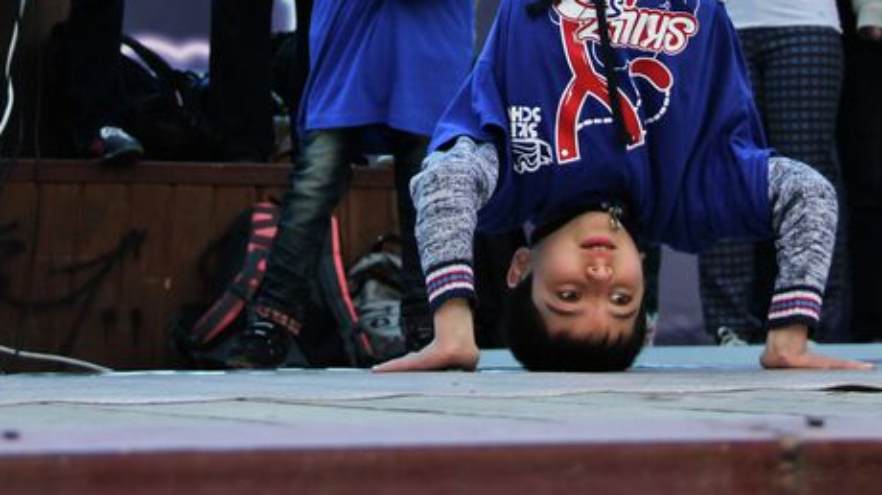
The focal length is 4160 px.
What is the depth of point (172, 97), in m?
12.070
